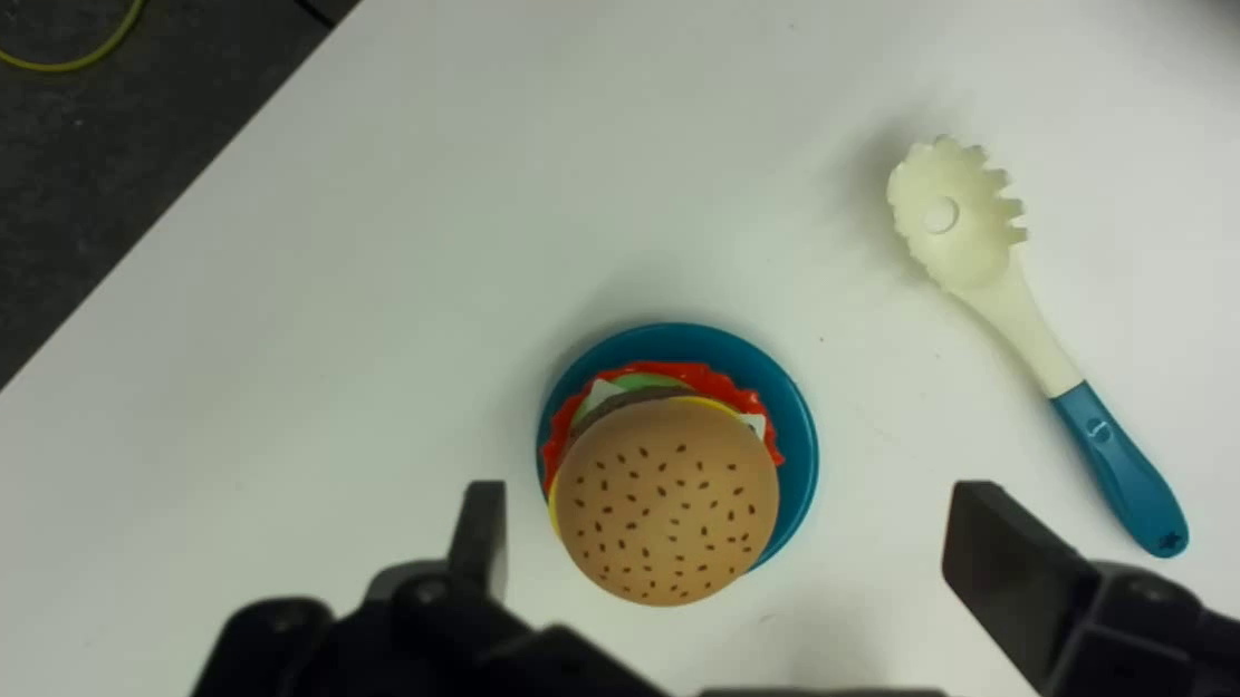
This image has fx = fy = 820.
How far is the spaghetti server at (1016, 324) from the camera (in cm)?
27.6
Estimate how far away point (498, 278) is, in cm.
29.6
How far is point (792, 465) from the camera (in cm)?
28.5
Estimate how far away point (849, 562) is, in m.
0.303
